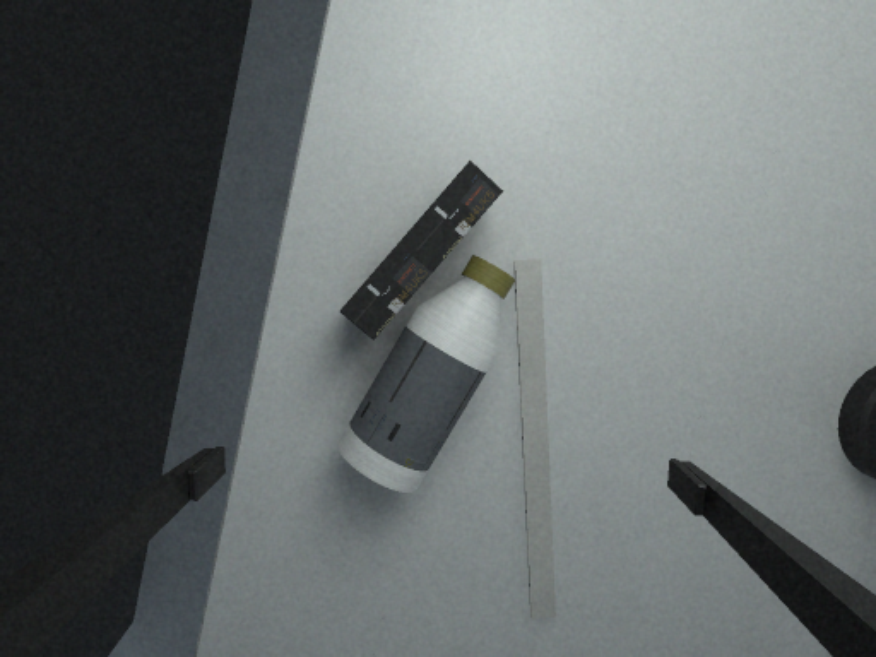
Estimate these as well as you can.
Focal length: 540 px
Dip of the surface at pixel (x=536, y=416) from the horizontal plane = 0°
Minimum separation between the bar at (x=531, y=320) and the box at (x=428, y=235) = 38 mm
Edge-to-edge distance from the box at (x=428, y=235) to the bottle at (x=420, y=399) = 8 mm
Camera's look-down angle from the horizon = 82°
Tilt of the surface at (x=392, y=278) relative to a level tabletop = 0°
